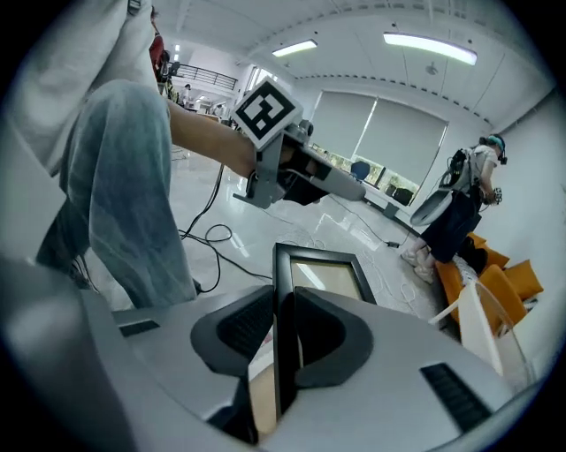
### So how far away from us is the surface at (251, 149) in this picture (centimeters)?
15.7

### Which one's further back, the surface at (329, 223) or the surface at (326, 116)?
surface at (326, 116)

### How far back from the lens is the surface at (397, 220) (centimeters)?
240.1

### The surface at (371, 285) and the surface at (399, 259): which of them is farther from the lens?
surface at (399, 259)

### depth of the surface at (295, 137)
Report lengths in centimeters.
13.1

### Distance between the surface at (329, 223) and the surface at (397, 220) please
Report lengths in centimeters.
238.0

